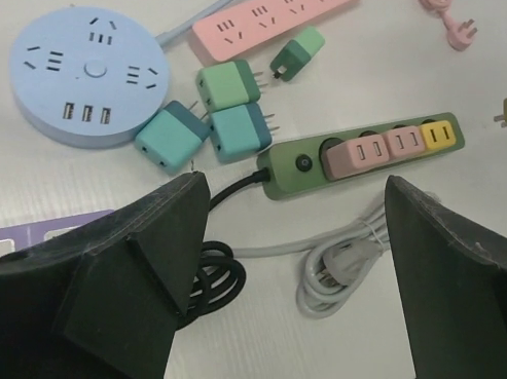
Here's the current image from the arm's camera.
What forward advance puts the fingertips level with the pink power strip at (226, 34)? Use a full sentence. -> Along the tool axis, the pink power strip at (226, 34) sits beyond the tool tip by 21.9 centimetres.
i need the depth for the round blue socket at (89, 70)
Use a full sentence. -> The round blue socket at (89, 70) sits 29.7 centimetres from the camera.
How far is the pink power strip at (226, 34) displaced sideways from the gripper fingers? Use a full sentence. -> Measured left/right from the fingertips, the pink power strip at (226, 34) sits 7.2 centimetres to the left.
How far should the hand move laterally to line up with the round blue socket at (89, 70)? Use a full sentence. -> Laterally, the round blue socket at (89, 70) lies away from the gripper tips by 16.0 centimetres to the left.
